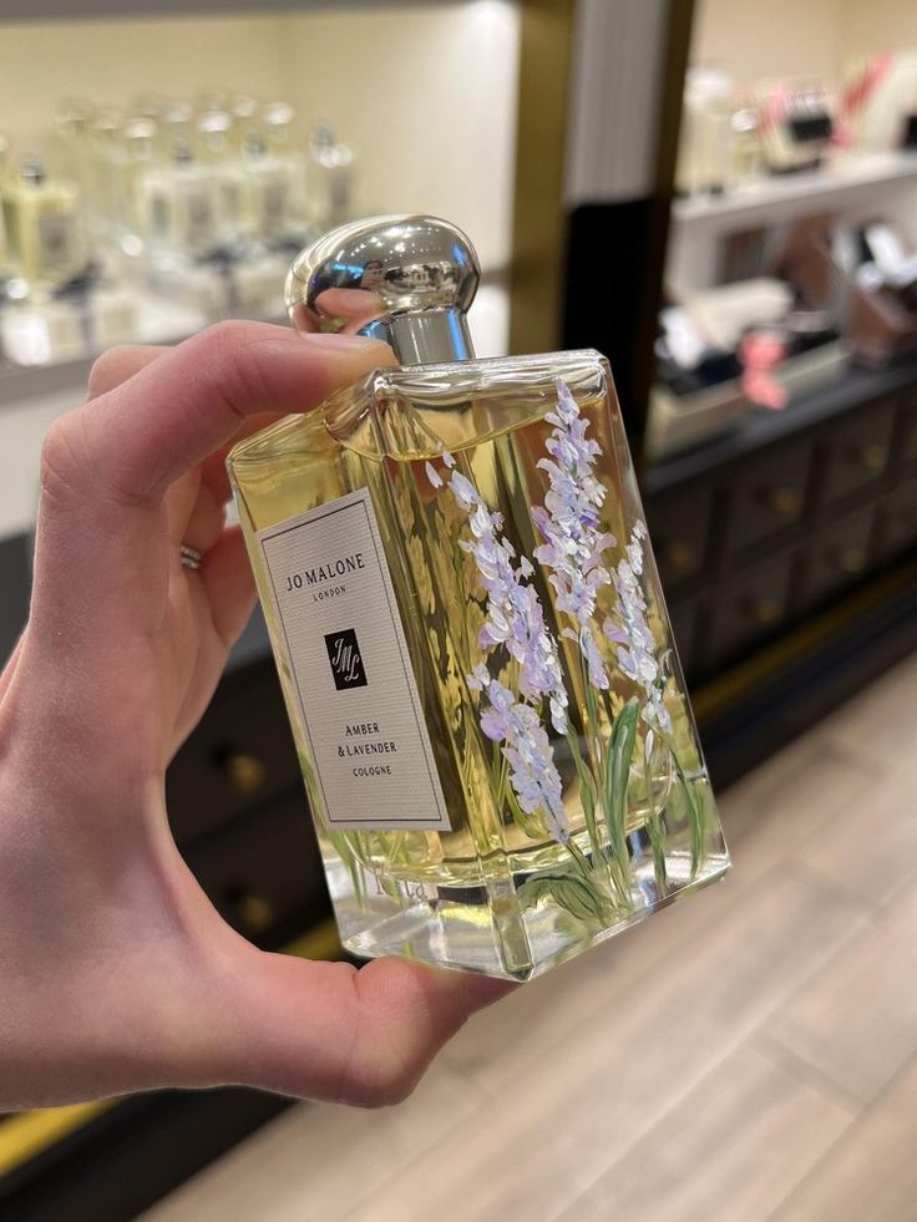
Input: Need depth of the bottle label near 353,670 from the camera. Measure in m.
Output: Roughly 0.291 metres from the viewpoint.
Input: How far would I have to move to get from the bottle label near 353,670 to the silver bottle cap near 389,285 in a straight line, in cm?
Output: Around 6.7 centimetres.
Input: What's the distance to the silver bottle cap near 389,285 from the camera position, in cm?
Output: Roughly 27.3 centimetres from the viewpoint.
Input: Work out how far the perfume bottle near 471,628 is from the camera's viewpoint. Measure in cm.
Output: Maybe 28.2 centimetres.
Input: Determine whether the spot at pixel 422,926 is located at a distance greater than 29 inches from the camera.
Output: No
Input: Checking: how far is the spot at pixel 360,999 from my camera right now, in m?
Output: Close to 0.299 metres.
